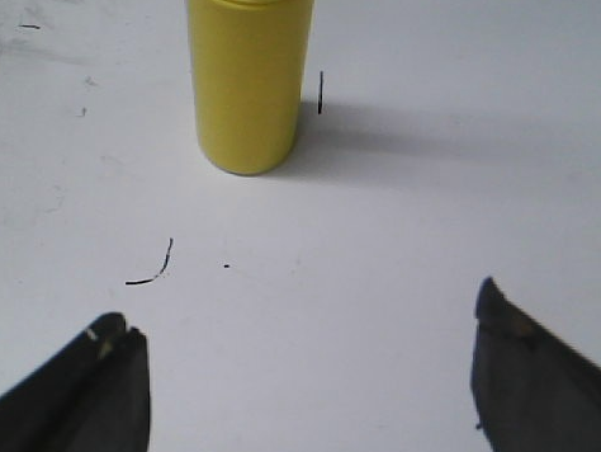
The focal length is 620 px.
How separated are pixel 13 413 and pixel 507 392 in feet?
0.23

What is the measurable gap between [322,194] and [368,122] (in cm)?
6.7

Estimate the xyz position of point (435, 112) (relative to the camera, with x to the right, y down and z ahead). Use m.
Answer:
(0.094, -0.079, 0.432)

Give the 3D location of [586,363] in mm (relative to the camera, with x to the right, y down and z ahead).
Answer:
(40, 19, 90)

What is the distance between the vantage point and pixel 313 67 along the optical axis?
1.445 ft

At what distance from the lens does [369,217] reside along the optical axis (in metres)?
0.39

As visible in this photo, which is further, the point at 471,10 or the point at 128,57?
the point at 471,10

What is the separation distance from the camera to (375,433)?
329 mm

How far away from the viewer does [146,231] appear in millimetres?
369

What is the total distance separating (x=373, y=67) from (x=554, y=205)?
155mm

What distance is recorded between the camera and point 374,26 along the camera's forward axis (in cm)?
46.5

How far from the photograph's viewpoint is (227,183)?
0.39m

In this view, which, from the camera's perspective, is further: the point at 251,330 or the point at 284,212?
the point at 284,212

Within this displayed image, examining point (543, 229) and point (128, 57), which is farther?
point (128, 57)

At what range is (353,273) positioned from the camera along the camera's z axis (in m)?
0.37

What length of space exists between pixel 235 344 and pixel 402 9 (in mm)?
290

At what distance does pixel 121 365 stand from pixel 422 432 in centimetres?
26.1

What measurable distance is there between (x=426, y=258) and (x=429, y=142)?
8.6 centimetres

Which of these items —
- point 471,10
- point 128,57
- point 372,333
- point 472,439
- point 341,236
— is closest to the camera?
point 472,439

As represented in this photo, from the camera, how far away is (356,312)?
0.36 metres

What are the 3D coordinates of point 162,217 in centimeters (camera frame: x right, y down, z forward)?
(-8.3, -0.5, 37.5)

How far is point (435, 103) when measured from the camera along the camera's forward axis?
0.44 m

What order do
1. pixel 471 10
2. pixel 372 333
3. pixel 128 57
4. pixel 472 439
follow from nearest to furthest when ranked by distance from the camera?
1. pixel 472 439
2. pixel 372 333
3. pixel 128 57
4. pixel 471 10
